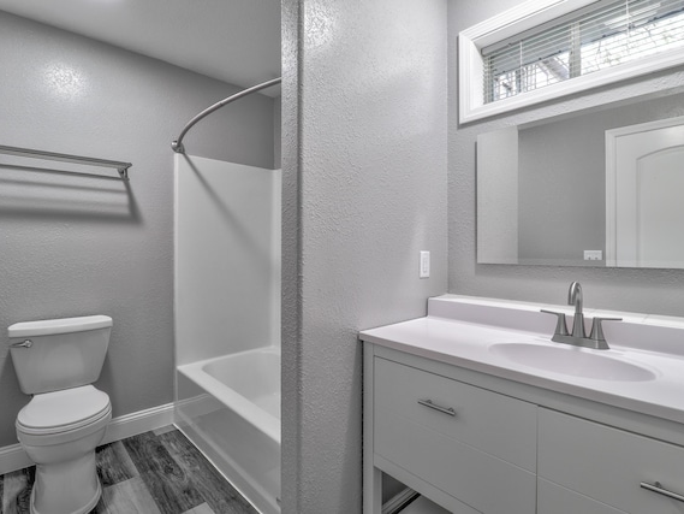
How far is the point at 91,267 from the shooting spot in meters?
2.11

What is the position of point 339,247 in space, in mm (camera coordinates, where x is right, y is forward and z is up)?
(-10, 1211, 35)

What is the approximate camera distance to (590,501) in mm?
803

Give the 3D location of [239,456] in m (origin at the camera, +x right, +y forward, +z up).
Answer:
(-0.52, 1.73, -1.02)

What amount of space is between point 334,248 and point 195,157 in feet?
5.90

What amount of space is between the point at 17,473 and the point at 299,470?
1916mm

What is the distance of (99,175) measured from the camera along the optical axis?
7.00 feet

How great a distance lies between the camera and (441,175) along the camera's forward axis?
68.1 inches

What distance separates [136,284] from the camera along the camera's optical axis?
227cm

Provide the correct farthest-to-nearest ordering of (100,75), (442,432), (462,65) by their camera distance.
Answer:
1. (100,75)
2. (462,65)
3. (442,432)

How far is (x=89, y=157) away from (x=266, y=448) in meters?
2.01

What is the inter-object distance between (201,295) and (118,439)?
3.43 ft

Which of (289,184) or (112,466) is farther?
(112,466)

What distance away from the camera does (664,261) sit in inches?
47.9

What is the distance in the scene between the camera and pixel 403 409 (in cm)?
116

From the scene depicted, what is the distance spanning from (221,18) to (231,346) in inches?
86.2

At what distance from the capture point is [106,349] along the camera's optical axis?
205 cm

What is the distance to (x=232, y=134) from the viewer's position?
2.76 metres

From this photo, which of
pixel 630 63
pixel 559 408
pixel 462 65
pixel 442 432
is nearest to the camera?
pixel 559 408

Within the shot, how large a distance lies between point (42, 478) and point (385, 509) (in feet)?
5.16

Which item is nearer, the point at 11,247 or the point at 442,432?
the point at 442,432

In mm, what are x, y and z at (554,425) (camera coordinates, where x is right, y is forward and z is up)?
(522, 856, -414)
